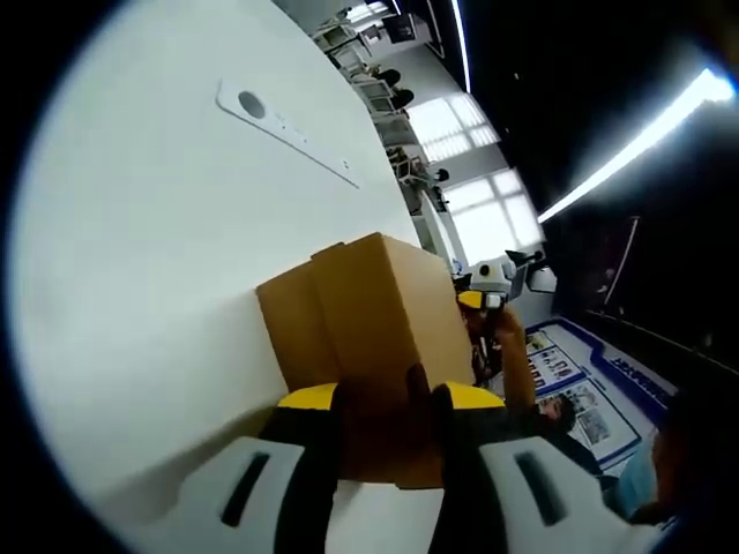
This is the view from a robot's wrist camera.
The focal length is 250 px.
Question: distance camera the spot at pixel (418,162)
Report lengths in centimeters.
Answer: 424.0

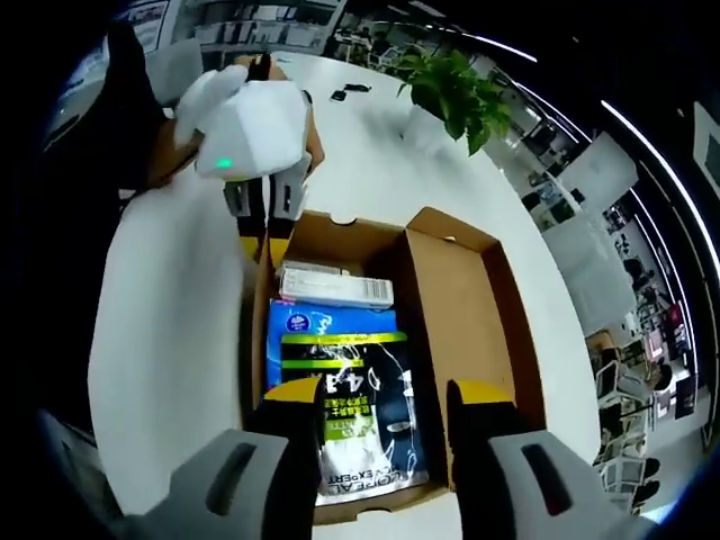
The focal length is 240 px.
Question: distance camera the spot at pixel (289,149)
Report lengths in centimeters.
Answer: 12.3

